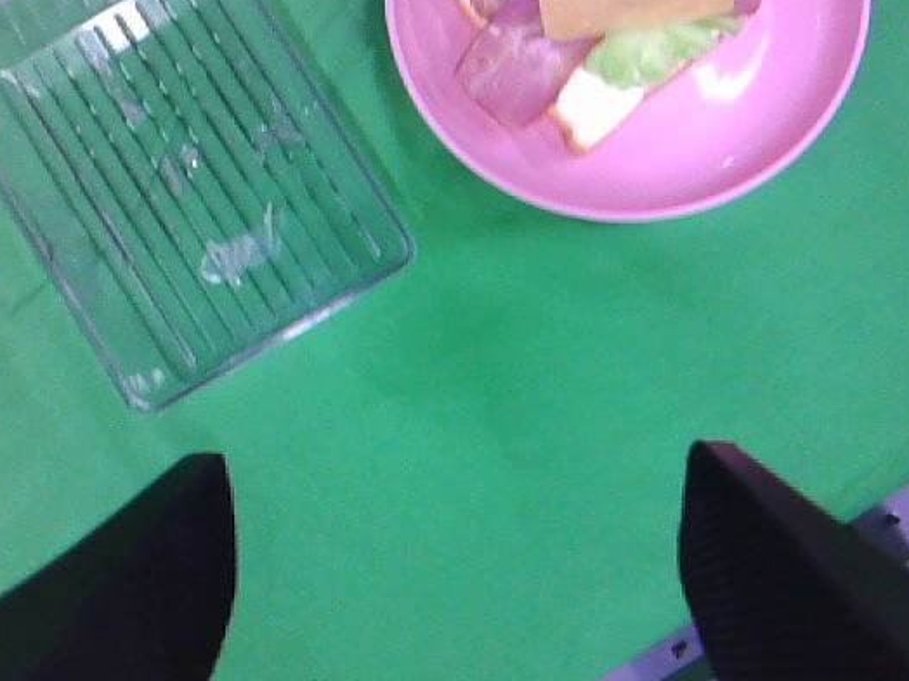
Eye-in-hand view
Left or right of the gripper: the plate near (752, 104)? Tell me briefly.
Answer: Hmm, right.
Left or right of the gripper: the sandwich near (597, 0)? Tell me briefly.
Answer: Hmm, right.
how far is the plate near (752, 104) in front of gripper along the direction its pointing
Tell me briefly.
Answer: Estimated 29.5 cm.
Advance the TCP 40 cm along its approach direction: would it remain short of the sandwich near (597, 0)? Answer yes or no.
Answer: no
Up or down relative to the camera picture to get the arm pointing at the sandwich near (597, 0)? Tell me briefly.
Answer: Up, in the image.
